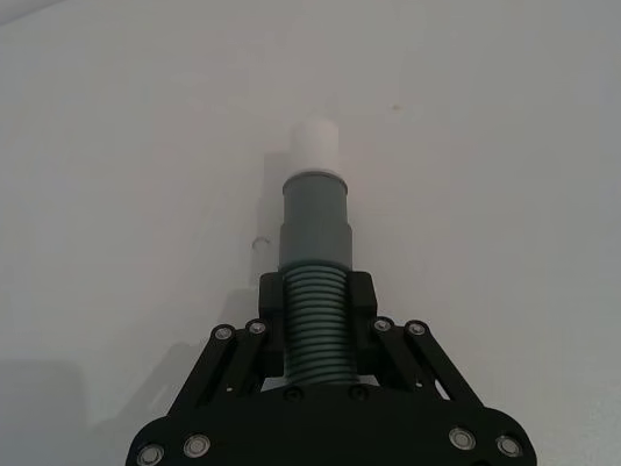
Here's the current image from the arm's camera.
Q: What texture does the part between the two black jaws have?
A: It has ridges running around it in closely spaced rings.
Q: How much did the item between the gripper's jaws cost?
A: I can't tell its price from the photo.
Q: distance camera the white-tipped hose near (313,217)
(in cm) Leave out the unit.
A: 17.5
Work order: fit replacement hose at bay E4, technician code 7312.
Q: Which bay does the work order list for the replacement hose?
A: The work order lists bay E4.
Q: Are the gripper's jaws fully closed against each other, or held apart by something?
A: Held apart by an object
